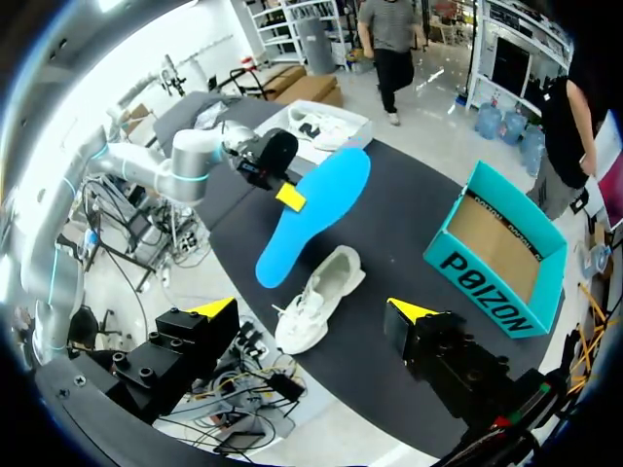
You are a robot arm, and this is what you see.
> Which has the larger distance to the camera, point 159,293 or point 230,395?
point 159,293
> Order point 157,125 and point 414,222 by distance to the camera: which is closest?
point 414,222
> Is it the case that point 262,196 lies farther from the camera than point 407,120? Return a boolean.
false
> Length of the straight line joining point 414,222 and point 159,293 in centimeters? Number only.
213
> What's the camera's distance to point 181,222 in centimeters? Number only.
172
